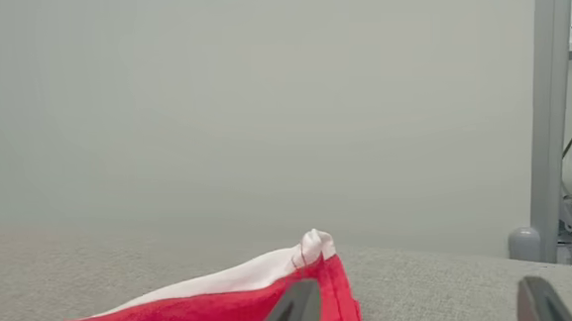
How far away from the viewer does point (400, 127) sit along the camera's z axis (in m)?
0.580

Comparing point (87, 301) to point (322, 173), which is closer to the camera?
point (87, 301)

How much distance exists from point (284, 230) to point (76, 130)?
0.344 meters

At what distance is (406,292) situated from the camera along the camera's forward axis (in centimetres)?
27.2

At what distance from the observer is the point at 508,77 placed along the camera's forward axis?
0.502 metres

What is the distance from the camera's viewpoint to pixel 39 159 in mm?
899

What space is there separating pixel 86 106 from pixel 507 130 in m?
0.589

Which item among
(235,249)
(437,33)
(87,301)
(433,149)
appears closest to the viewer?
(87,301)

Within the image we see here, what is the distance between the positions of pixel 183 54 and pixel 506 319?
1.828 ft

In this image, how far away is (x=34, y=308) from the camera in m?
0.342

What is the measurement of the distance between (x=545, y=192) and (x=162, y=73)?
51.0 centimetres

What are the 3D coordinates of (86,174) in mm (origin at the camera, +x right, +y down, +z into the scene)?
(-302, 29, 864)

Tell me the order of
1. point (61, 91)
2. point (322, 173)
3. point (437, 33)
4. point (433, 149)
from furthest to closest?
point (61, 91), point (322, 173), point (433, 149), point (437, 33)

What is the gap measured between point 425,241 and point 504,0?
11.76 inches

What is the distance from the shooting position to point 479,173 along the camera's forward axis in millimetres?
553

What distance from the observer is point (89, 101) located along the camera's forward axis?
0.795 m

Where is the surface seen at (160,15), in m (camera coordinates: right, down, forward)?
(-0.145, -0.170, 0.684)

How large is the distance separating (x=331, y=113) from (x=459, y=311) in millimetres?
402

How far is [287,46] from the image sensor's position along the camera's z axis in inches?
24.23

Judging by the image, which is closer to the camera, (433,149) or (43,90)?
(433,149)

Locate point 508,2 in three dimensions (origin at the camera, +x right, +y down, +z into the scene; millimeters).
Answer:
(217, -160, 480)

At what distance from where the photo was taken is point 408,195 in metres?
0.607

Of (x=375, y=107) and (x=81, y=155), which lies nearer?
(x=375, y=107)
